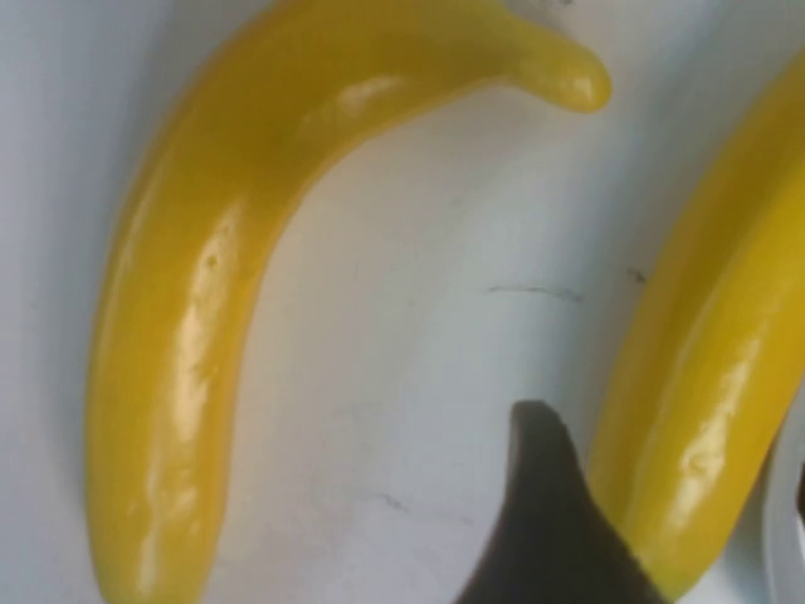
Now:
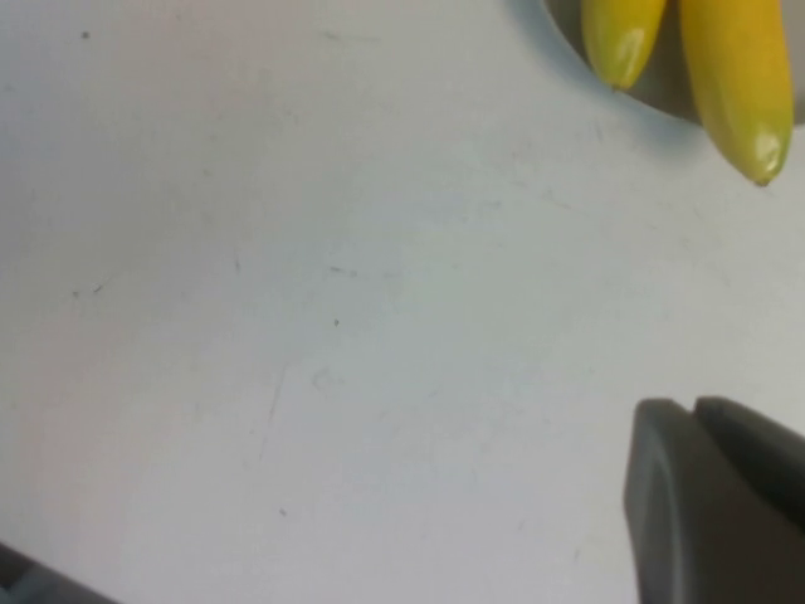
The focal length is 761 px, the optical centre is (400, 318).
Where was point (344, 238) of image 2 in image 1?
out of view
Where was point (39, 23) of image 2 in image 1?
out of view
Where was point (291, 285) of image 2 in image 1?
out of view
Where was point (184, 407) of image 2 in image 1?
out of view
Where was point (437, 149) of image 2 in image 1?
out of view
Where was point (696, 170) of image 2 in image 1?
out of view
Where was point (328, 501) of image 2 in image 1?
out of view
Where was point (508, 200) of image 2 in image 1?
out of view
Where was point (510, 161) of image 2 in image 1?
out of view
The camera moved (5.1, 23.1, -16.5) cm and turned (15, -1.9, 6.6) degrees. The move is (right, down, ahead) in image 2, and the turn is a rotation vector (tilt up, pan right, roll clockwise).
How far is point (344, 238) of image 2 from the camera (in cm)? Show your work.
Match in image 1: out of view, so can't triangulate
Estimated depth ≈ 36.2 cm
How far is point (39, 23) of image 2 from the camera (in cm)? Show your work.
Match in image 1: out of view, so can't triangulate
Estimated depth ≈ 37.9 cm
